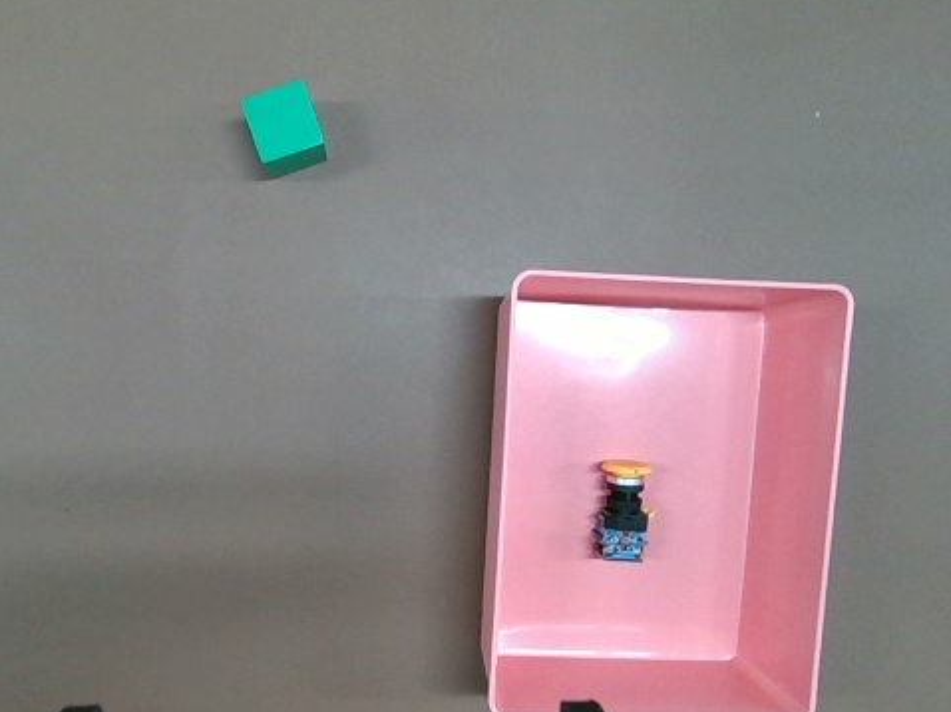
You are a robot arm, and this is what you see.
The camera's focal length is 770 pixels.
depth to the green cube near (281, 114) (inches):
22.1
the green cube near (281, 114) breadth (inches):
2.0
